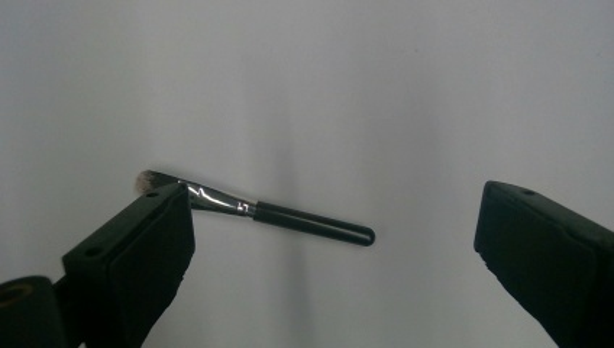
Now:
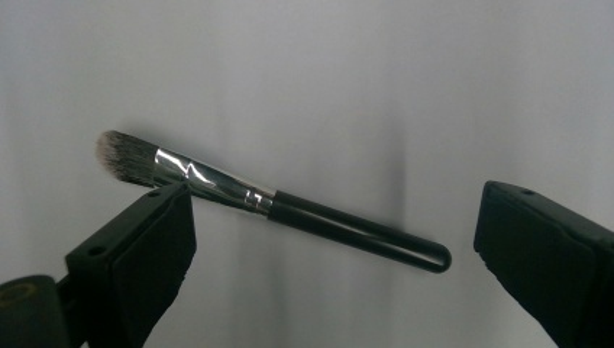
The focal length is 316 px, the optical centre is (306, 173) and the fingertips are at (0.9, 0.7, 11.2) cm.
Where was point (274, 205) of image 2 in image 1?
[257, 210]
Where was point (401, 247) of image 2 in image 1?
[340, 228]
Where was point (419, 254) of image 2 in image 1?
[353, 233]
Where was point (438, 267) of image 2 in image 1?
[366, 241]
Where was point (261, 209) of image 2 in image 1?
[248, 213]
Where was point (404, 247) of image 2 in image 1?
[343, 228]
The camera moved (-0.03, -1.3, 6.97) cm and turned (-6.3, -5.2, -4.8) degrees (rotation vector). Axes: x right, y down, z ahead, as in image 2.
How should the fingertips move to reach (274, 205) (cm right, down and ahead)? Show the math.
Match in image 1: (257, 210)
Lens distortion: small
Without the rotation = (257, 210) rotated by (6.3, 5.2, 4.8) degrees = (285, 172)
Parallax in y = 172 − 205 = -33 px
Pixels from centre = 172 − 173 = -1 px
Depth = (focal length × move down − pixels from centre × move ahead) ÷ parallax = (316 × (-1.3) − (-1) × 6.97) ÷ (-33) = (-410.8 − (-6.97)) ÷ (-33) = -403.83 ÷ (-33) = 12.2 cm
Right of the camera = (x − centre x) × depth ÷ focal length = (274 − 306) × 12.2 ÷ 316 = -1.2 cm
Down from the camera = (y − centre y) × depth ÷ focal length = (205 − 173) × 12.2 ÷ 316 = 1.2 cm
From the fingertips = (right, down, depth) − fingertips = (-1.2, 1.2, 12.2) − (0.9, 0.7, 11.2) = (-2.1, 0.5, 1.0) cm
Between the fingers? maybe
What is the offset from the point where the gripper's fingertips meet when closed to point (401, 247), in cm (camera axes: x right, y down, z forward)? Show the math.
Match in image 1: (340, 228)
Lens distortion: small
Without the rotation = (340, 228) rotated by (6.3, 5.2, 4.8) degrees = (365, 197)
Parallax in y = 197 − 247 = -50 px
Pixels from centre = 197 − 173 = 24 px
Depth = (focal length × move down − pixels from centre × move ahead) ÷ parallax = (316 × (-1.3) − 24 × 6.97) ÷ (-50) = (-410.8 − 167.28) ÷ (-50) = -578.08 ÷ (-50) = 11.6 cm
Right of the camera = (x − centre x) × depth ÷ focal length = (401 − 306) × 11.6 ÷ 316 = 3.5 cm
Down from the camera = (y − centre y) × depth ÷ focal length = (247 − 173) × 11.6 ÷ 316 = 2.7 cm
From the fingertips = (right, down, depth) − fingertips = (3.5, 2.7, 11.6) − (0.9, 0.7, 11.2) = (2.6, 2.0, 0.4) cm
Between the fingers? no
